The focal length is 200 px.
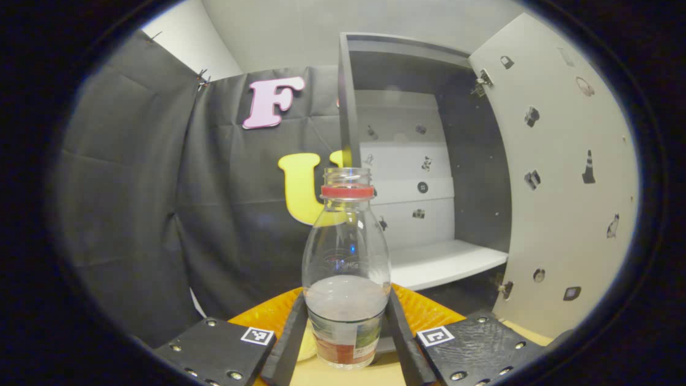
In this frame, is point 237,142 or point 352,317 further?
point 237,142

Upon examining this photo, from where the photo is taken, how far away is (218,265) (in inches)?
26.47

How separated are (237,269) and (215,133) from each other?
725 mm

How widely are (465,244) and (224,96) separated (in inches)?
52.59

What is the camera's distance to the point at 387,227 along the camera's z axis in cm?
61.1

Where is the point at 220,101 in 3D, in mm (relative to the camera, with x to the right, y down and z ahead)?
(-667, -562, 796)

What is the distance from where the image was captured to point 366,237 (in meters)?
0.106

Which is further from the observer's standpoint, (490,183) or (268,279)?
(268,279)

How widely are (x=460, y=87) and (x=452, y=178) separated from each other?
1.223ft

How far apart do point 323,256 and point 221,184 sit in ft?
2.695

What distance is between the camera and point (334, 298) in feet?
0.322

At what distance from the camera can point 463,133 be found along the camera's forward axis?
0.531 meters

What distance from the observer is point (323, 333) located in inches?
4.11

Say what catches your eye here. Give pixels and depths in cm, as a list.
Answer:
- grey cabinet (409, 151): 63.9 cm
- white shelf (446, 262): 41.4 cm

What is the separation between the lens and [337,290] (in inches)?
3.88

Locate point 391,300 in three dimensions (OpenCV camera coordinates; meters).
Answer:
(0.033, 0.083, 0.111)

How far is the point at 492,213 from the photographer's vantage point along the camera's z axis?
43.0 centimetres

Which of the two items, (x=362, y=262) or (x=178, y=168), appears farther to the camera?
(x=178, y=168)
